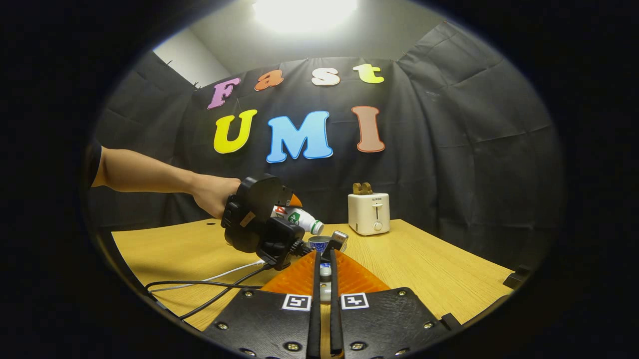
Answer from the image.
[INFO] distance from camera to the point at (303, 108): 32.8 inches
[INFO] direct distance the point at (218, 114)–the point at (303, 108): 24.3 inches
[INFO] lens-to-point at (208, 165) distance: 31.5 inches
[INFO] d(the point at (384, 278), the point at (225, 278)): 12.0 inches
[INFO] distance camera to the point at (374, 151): 30.2 inches
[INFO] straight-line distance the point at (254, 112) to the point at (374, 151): 30.1 inches
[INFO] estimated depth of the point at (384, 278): 8.7 inches
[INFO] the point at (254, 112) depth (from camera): 33.1 inches
